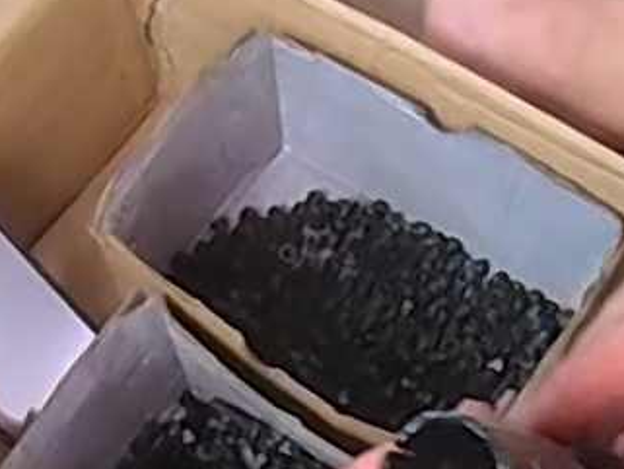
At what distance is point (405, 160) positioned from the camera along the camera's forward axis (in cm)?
60.3

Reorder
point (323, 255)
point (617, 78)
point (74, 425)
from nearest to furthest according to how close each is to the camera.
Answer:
1. point (74, 425)
2. point (617, 78)
3. point (323, 255)

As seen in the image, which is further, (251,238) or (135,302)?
(251,238)

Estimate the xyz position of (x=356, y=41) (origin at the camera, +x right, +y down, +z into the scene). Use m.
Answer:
(0.021, -0.091, 0.575)

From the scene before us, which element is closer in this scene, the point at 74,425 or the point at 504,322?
the point at 74,425

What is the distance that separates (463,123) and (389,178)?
0.252 ft

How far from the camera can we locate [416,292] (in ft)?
2.018

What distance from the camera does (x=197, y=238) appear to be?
0.637 m

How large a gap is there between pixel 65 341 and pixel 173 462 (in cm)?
8.1

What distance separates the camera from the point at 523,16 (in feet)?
1.943

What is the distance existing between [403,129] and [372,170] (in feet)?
0.200

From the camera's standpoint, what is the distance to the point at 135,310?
20.91 inches

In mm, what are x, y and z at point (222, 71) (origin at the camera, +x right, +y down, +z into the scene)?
(-44, -80, 591)

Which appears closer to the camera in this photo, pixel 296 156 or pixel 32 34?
pixel 32 34

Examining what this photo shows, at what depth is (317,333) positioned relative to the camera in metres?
0.597

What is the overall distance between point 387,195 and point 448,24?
0.095m

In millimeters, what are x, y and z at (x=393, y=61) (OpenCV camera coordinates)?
(38, -81, 566)

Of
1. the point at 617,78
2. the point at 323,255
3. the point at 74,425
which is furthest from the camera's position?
the point at 323,255

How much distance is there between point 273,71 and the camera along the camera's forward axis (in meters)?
0.609

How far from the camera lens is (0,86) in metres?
0.565

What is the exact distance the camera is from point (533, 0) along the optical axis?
0.591 meters

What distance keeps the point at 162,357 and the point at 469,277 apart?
16.9 centimetres

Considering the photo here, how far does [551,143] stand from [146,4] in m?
0.233
